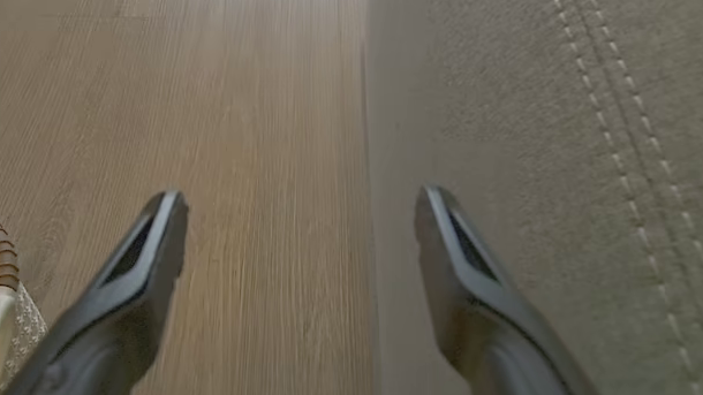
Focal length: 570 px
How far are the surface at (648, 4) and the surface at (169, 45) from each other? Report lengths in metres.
Approximately 0.517 metres
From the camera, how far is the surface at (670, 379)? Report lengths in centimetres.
Approximately 12.7 centimetres
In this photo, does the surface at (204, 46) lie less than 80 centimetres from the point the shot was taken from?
Yes
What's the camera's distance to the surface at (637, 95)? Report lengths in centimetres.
Approximately 15.2 centimetres
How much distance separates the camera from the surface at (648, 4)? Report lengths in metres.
Approximately 0.162 metres
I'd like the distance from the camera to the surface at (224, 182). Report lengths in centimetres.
Approximately 50.8 centimetres
